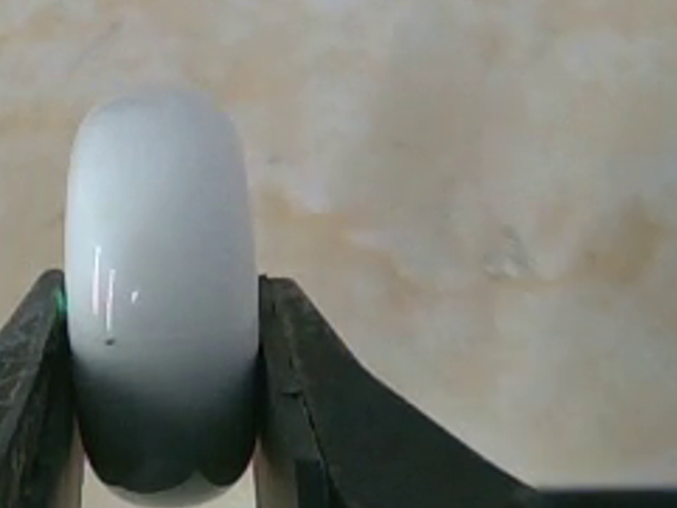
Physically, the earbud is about 4.9 cm in length.
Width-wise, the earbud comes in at 2.1 cm.
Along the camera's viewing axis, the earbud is 12.3 cm out.
